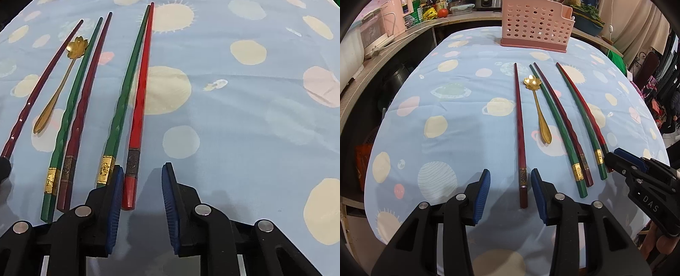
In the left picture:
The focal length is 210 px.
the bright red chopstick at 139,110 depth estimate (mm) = 150
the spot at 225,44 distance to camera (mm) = 178
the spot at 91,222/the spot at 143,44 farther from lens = spot at 143,44
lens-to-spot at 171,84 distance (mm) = 162
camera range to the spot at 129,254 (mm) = 108
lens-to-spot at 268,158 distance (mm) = 127
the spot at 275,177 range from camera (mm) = 121
